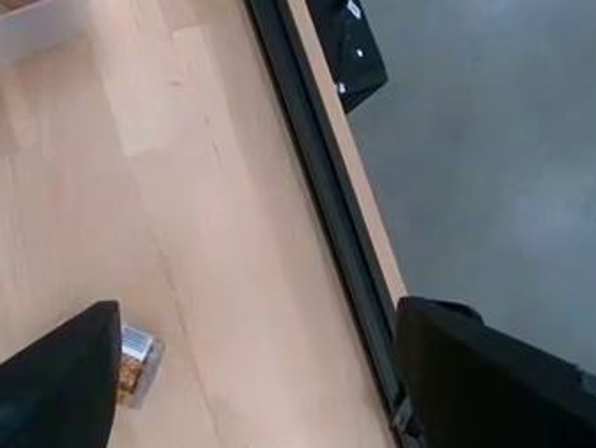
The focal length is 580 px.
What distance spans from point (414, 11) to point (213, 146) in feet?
3.76

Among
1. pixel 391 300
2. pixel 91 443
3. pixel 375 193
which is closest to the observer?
pixel 91 443

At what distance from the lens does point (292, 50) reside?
1.187 feet

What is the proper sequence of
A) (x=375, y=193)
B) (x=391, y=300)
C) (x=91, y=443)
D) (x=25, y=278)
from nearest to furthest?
(x=91, y=443), (x=25, y=278), (x=391, y=300), (x=375, y=193)

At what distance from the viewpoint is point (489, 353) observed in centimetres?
8.7

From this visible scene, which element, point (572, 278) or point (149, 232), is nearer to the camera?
point (149, 232)

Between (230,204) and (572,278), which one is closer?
(230,204)

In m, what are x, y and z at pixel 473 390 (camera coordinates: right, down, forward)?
(0.023, 0.023, 0.084)

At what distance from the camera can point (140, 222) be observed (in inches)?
13.33

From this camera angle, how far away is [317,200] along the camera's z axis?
36.7 cm

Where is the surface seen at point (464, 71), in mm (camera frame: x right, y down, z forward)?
(363, -341, 1383)

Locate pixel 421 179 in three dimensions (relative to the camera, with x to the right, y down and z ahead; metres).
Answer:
(0.261, -0.096, 1.325)

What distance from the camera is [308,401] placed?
0.35 metres

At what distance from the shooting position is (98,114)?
13.34 inches

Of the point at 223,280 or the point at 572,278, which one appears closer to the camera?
the point at 223,280

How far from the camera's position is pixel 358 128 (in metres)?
1.30

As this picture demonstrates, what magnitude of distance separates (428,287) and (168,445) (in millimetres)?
1032

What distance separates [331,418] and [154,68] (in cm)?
24.0

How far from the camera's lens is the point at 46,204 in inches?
12.82

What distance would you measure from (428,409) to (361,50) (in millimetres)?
781

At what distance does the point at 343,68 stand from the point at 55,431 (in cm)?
79.3

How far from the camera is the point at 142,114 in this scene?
346 millimetres

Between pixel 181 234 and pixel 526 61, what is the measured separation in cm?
128.3
